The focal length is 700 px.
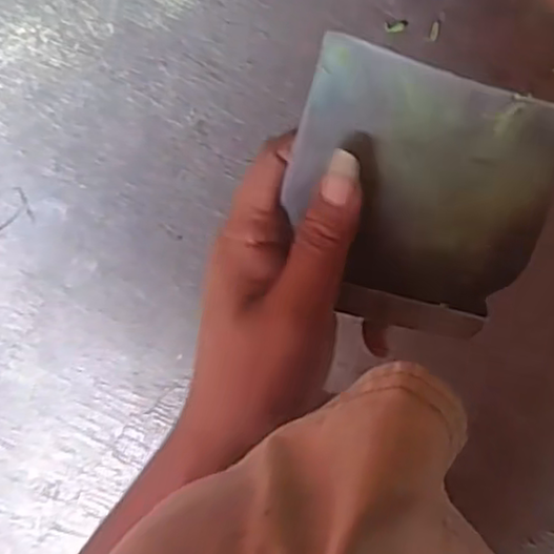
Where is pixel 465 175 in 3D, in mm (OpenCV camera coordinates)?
(83, -45, 298)

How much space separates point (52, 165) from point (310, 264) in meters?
0.363

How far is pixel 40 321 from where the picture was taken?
0.623 meters

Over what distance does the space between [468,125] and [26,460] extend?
0.490 metres

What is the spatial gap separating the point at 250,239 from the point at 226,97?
30.2cm

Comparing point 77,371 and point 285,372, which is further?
point 77,371

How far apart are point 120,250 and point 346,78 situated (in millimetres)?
353

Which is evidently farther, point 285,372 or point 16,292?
point 16,292

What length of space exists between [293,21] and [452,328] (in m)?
0.336

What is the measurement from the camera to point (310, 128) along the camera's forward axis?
0.298 metres

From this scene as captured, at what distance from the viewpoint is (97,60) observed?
57.8 centimetres

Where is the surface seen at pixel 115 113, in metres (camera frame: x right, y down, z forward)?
(-0.125, -0.134, 0.582)

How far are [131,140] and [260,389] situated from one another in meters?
0.339

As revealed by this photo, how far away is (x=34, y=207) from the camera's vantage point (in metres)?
0.602

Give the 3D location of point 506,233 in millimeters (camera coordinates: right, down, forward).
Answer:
(106, -20, 310)

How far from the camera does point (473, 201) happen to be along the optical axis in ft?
0.992

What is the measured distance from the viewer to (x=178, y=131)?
0.581 metres

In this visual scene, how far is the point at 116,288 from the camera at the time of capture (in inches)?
23.99

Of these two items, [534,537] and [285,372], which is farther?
[534,537]

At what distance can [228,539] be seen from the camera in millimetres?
199

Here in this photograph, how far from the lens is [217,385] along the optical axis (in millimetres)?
316
